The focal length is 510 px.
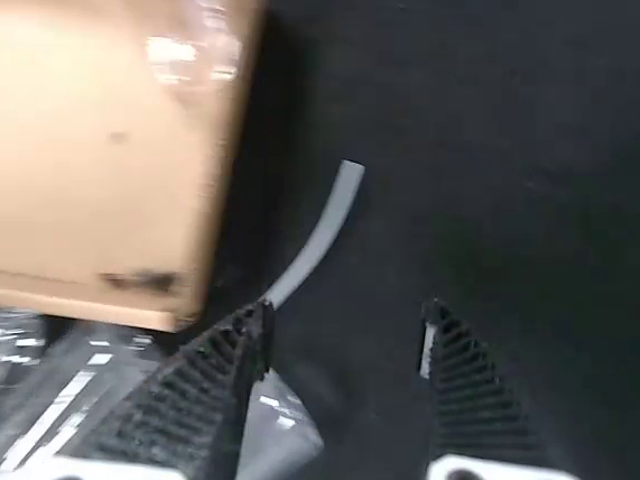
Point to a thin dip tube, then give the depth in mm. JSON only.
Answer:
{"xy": [316, 238], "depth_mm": 228}

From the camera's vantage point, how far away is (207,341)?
0.364ft

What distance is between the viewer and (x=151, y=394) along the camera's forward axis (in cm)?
9.5

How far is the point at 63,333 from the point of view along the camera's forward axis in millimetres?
221

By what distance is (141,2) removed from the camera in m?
0.229

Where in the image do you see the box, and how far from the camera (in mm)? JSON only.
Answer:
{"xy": [98, 148], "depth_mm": 228}

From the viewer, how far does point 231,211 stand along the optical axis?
228 mm

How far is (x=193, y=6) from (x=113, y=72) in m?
0.047

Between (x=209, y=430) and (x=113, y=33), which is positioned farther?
(x=113, y=33)

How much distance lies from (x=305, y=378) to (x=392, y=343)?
4.2 cm

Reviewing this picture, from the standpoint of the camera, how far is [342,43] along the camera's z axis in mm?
231

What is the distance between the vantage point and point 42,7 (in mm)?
230

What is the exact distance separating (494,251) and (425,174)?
0.152ft

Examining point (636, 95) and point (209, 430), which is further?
point (636, 95)

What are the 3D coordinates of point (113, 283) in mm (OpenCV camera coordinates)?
(-91, 19, 223)

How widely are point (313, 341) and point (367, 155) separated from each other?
8.7cm

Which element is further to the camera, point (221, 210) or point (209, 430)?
point (221, 210)

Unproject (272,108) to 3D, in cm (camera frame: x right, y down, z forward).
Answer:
(-2.1, -5.9, 22.9)

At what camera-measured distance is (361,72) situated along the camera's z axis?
230 mm
